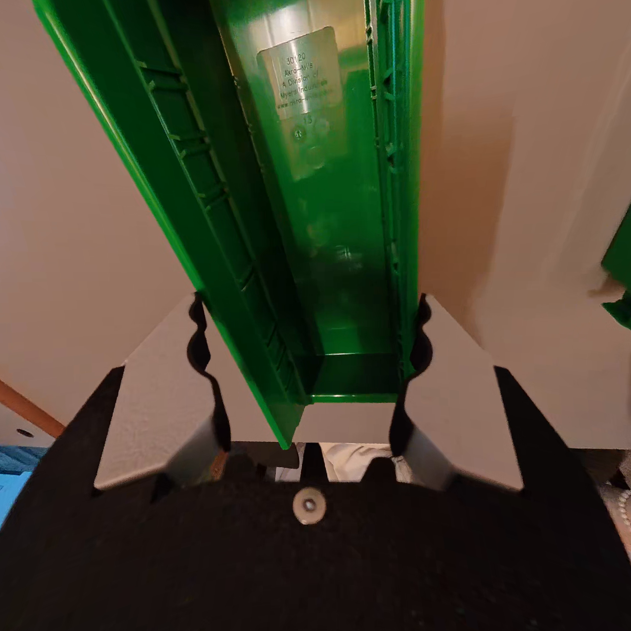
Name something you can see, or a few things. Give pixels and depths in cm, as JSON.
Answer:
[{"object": "green bin", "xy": [303, 204], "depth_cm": 18.4}]

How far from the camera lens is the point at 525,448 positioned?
0.064 m

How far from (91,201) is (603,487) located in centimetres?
72.1

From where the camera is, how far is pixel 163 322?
10.4 cm

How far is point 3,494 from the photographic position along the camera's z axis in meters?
3.421

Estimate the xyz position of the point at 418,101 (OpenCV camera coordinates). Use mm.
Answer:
(34, -71, 92)

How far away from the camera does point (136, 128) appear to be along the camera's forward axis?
101 millimetres

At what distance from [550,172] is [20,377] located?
77.2 centimetres

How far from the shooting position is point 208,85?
0.136 m

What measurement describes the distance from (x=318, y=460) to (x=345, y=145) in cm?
68.6

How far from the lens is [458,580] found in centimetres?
4.2

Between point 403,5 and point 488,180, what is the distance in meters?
0.149

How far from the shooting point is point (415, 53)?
0.084 meters

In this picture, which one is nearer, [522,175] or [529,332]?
[522,175]

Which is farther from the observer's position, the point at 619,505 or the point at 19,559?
the point at 619,505

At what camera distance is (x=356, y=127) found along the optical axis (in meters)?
0.155

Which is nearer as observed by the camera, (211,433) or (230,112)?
(211,433)

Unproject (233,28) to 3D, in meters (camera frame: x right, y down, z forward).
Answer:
(-0.043, -0.149, 0.143)
